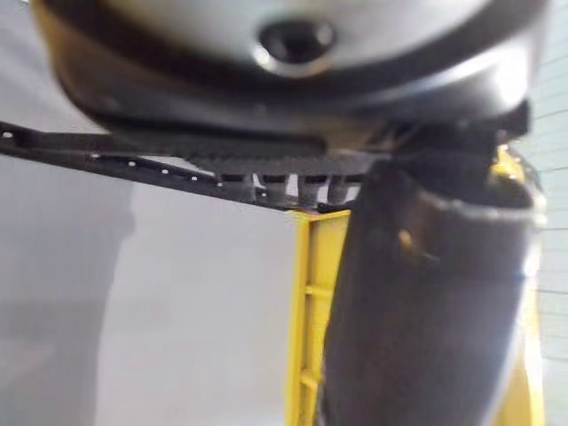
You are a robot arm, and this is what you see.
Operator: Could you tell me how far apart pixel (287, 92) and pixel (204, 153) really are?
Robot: Approx. 3 centimeters
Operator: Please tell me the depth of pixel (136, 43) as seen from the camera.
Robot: Approx. 4 centimeters
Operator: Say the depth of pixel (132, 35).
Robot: Approx. 4 centimeters
